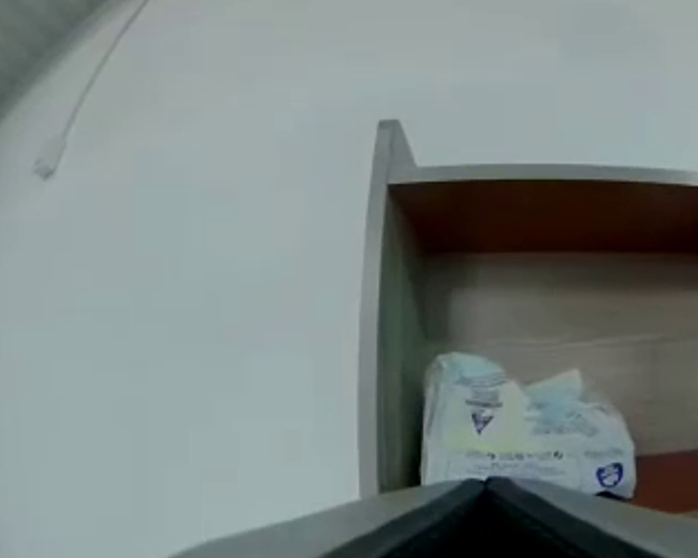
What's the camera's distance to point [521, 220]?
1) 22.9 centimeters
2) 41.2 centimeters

1) 22.9 centimeters

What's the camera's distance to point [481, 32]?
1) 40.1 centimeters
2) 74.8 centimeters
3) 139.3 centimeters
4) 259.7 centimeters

1) 40.1 centimeters

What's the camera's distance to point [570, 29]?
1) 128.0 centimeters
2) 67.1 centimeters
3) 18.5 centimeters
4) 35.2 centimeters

4) 35.2 centimeters

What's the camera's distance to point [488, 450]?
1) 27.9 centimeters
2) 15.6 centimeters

2) 15.6 centimeters

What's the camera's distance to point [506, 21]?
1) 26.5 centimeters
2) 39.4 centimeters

2) 39.4 centimeters

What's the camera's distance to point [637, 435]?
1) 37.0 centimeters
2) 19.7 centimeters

2) 19.7 centimeters

